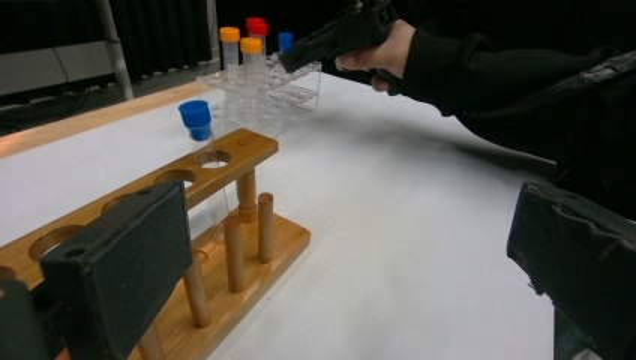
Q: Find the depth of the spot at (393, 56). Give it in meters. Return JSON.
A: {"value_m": 0.363}
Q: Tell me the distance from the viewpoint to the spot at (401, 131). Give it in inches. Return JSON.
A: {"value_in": 18.2}
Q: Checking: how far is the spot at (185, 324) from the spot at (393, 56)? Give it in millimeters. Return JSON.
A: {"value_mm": 326}
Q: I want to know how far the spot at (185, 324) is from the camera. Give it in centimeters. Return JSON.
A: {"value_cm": 18.8}
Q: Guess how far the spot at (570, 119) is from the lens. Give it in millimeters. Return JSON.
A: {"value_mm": 321}
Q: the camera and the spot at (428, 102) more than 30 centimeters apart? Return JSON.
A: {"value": true}
